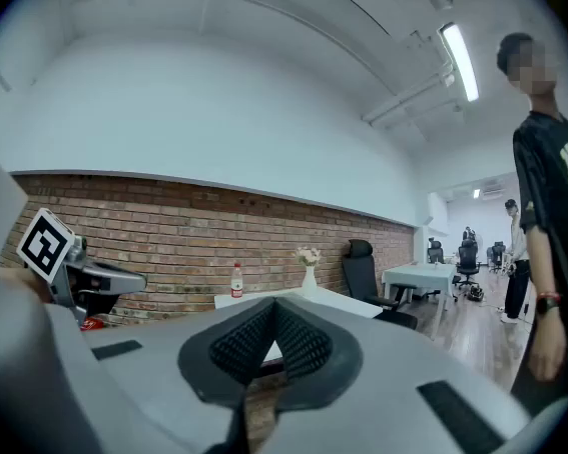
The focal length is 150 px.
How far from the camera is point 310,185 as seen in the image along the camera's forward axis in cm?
108.6

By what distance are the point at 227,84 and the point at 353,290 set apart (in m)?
1.91

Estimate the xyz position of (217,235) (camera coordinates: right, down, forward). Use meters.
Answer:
(-0.407, 0.055, 0.887)

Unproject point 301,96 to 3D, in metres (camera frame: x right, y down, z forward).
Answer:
(0.172, -1.231, 1.147)

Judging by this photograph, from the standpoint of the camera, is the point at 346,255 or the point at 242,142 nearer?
the point at 242,142

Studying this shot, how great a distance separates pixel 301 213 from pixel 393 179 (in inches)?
64.53

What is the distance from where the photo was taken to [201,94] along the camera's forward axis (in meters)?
0.74

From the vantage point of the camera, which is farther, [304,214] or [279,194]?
[304,214]

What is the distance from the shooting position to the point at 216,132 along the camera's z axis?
78.7 cm

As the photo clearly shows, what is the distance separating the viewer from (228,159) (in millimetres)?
818

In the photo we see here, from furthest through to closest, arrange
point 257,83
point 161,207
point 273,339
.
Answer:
point 257,83 > point 161,207 > point 273,339

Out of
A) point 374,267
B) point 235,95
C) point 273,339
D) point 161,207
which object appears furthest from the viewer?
point 374,267

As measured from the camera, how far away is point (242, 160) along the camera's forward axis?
859 mm

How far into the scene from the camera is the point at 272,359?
1.536 feet

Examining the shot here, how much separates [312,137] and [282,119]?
0.29m

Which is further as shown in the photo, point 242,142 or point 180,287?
point 242,142

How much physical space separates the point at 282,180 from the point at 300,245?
507 millimetres

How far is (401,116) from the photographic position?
1.68 m

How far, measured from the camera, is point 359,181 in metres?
1.39

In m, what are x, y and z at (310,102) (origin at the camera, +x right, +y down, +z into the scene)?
(0.262, -1.200, 1.193)

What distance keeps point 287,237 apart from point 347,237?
672mm

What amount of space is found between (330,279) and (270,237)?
26.53 inches

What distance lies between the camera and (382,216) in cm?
155.8
